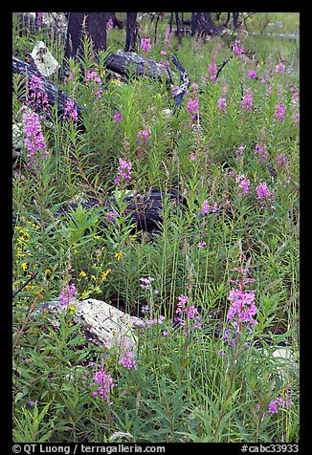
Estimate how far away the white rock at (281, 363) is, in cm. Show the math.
Opposite edges: (264, 355), (296, 355)
Actual size ≈ 16.6 cm
Apparent size = 296 - 264 = 32 px
Focal length ≈ 560 px
Distance = focal length × actual size / apparent size = 560 × 16.6 / 32 = 290.5 cm
